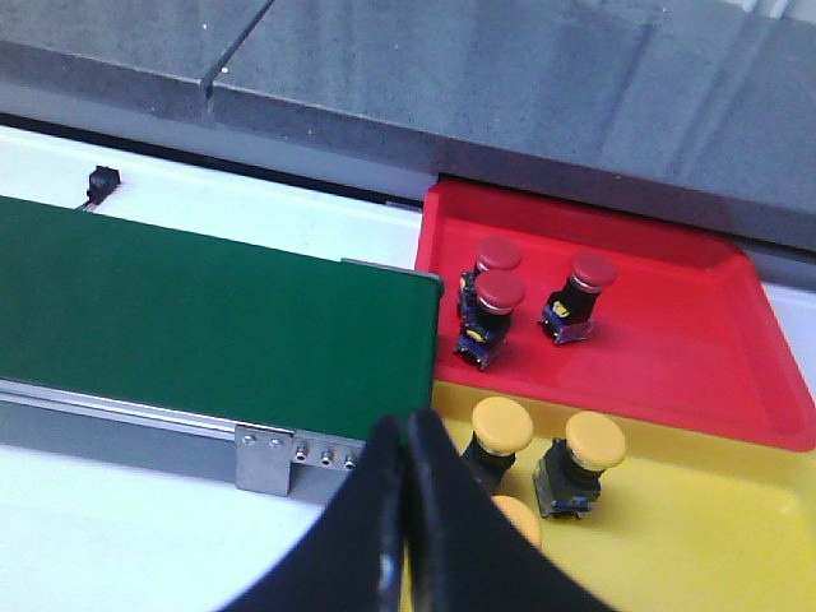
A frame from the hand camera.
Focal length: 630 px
Input: I'm wondering whether the red-capped button at (497, 254) is less wide than 1.6 centimetres. Reply YES or NO.
Output: NO.
Input: Next: the red tray at (686, 351) or the yellow button at (502, 423), which is closer to the camera?
Output: The yellow button.
Input: I need the actual distance from the red tray at (686, 351) to the red-capped button at (497, 254), not the on-screen one.
Output: 20.6 centimetres.
